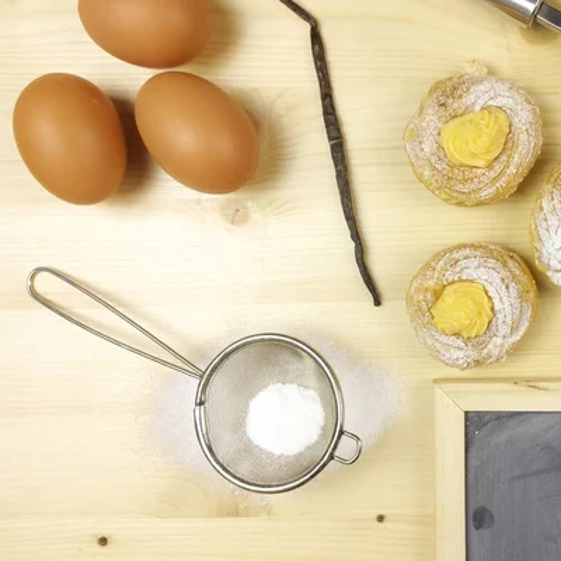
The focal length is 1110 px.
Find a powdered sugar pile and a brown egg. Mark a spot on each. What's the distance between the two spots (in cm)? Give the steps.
Powdered sugar pile: pixel (285, 420), depth ≈ 49.4 cm
Brown egg: pixel (70, 138), depth ≈ 45.6 cm
Gap in the image plane ≈ 14.7 cm
Depth gap = 49.4 - 45.6 = 3.8 cm
Total distance = √(gap in the image plane² + depth gap²) = √(14.7² + 3.8²) = 15.2 cm
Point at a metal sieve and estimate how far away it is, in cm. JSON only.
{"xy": [237, 396], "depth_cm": 50.1}
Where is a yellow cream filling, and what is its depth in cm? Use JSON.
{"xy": [476, 136], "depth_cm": 46.3}
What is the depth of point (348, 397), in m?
0.504
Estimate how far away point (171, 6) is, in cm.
45.6
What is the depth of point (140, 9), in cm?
45.2
